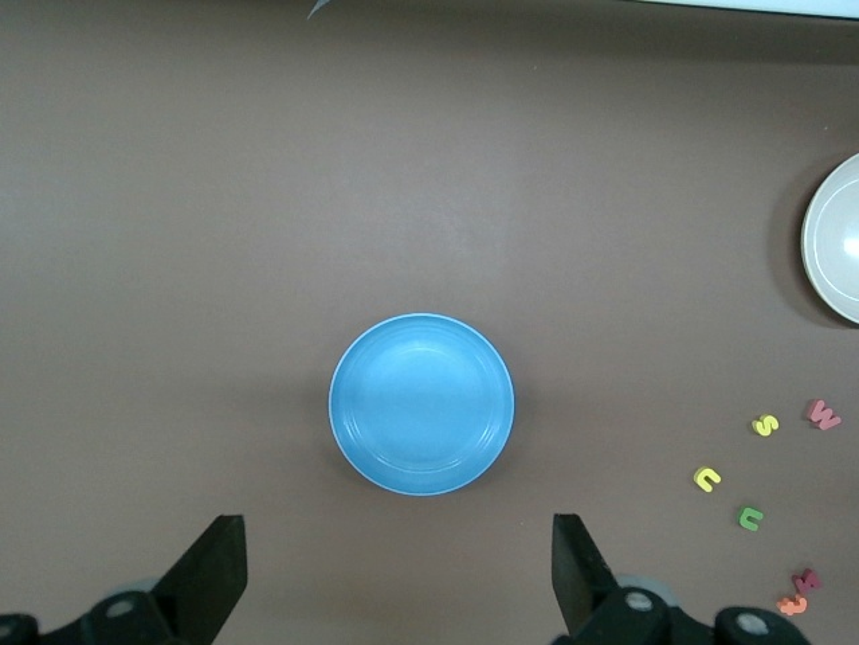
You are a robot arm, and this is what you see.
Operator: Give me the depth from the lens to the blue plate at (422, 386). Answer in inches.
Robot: 22.5 in
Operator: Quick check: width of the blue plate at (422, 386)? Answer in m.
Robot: 0.197 m
